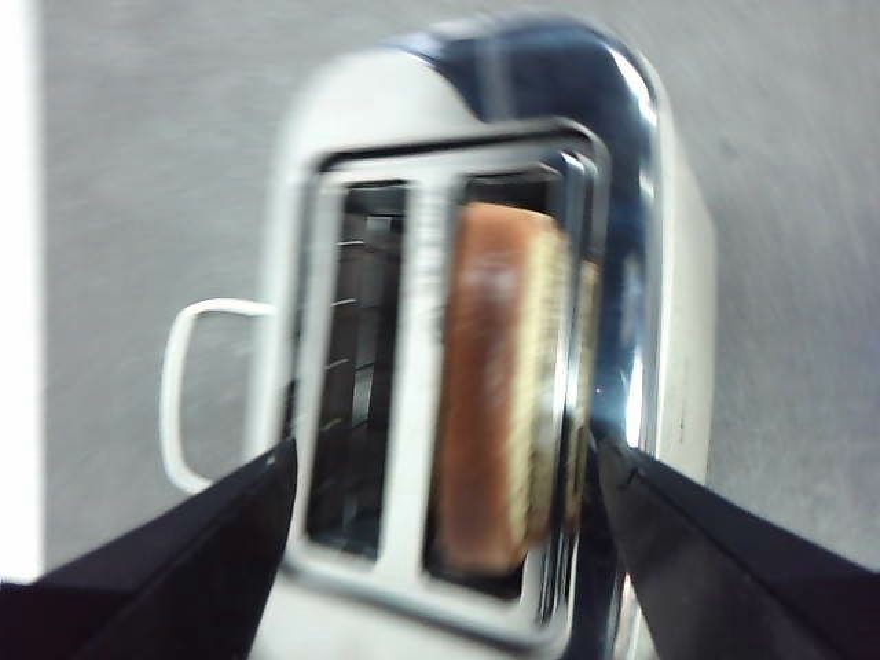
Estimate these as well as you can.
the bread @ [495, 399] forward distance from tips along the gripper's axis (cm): 4.2
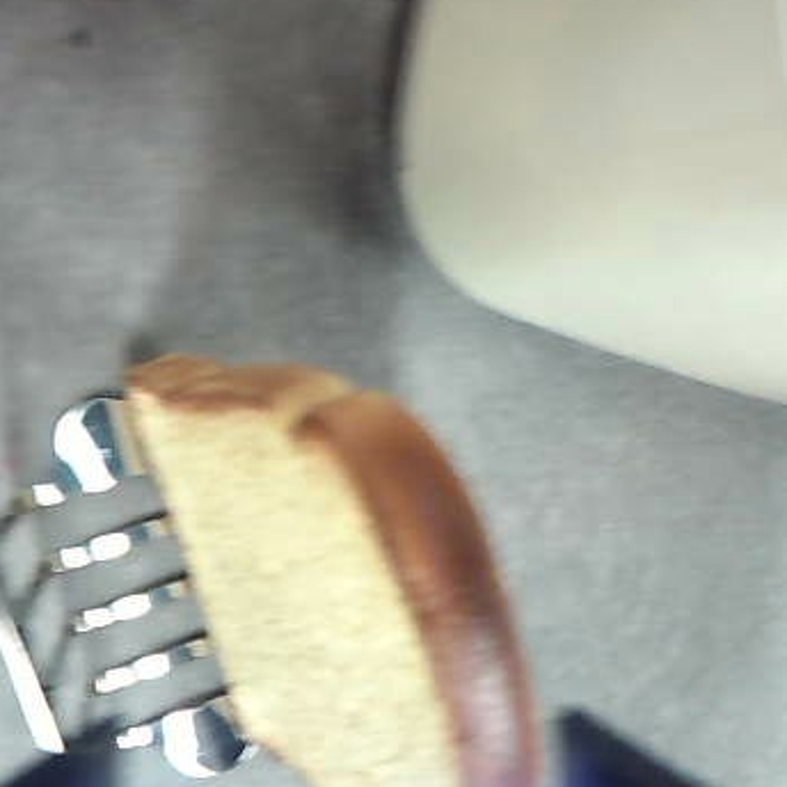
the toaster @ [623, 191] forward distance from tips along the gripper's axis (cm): 8.9
